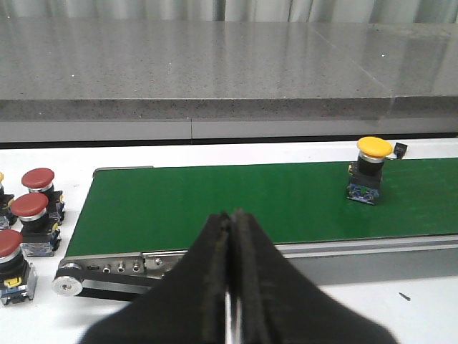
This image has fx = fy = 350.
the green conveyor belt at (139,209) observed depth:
409 millimeters.
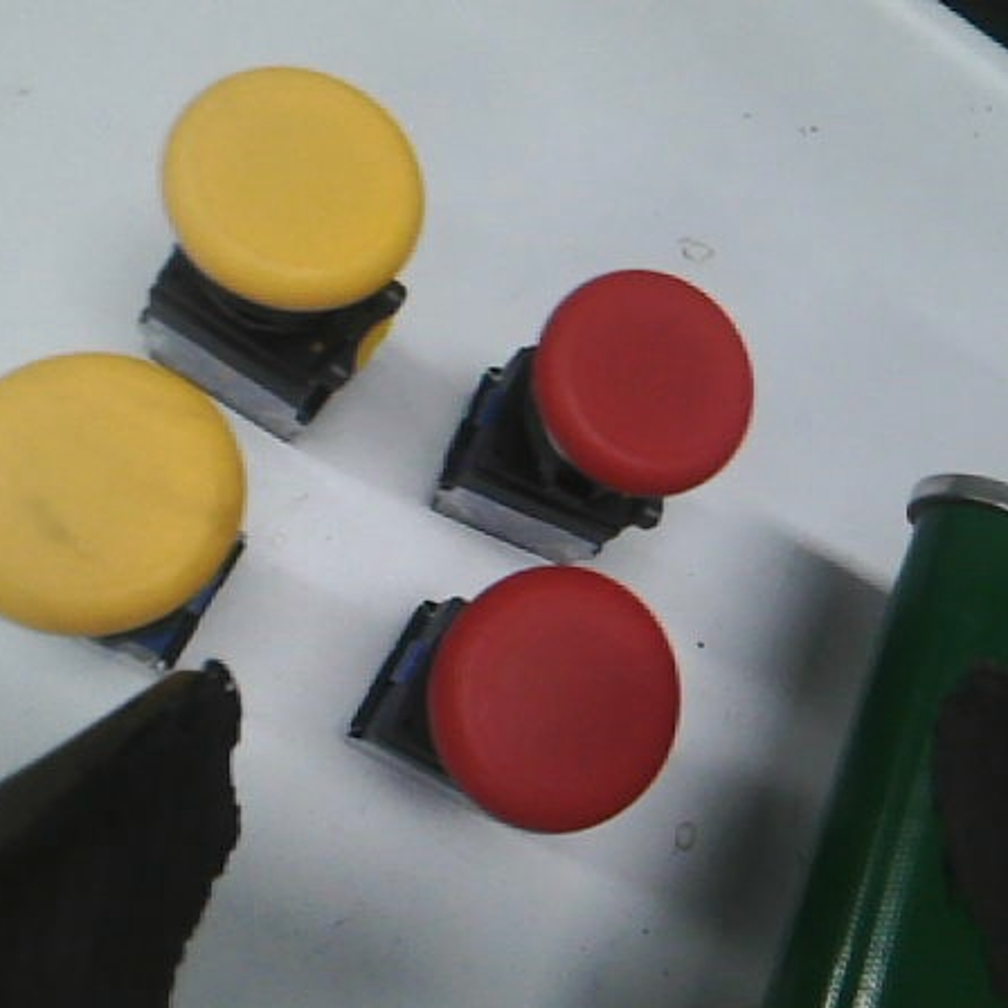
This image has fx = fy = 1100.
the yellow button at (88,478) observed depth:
146 millimeters.
